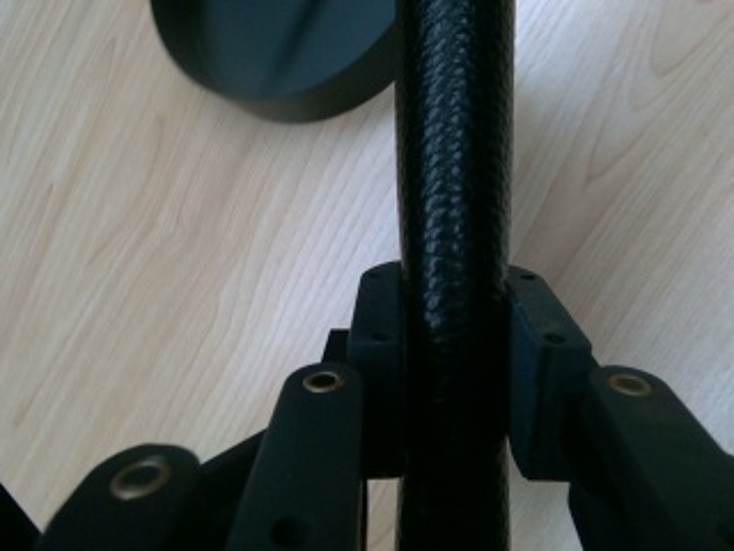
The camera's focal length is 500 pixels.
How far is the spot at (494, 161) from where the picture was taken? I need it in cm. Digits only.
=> 8.8
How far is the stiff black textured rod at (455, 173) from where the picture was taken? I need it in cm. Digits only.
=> 8.7
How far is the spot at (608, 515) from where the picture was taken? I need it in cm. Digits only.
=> 5.9
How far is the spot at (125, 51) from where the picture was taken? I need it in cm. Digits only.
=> 30.3
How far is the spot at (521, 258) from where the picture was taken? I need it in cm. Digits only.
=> 20.2
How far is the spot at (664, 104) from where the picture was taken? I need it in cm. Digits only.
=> 18.3
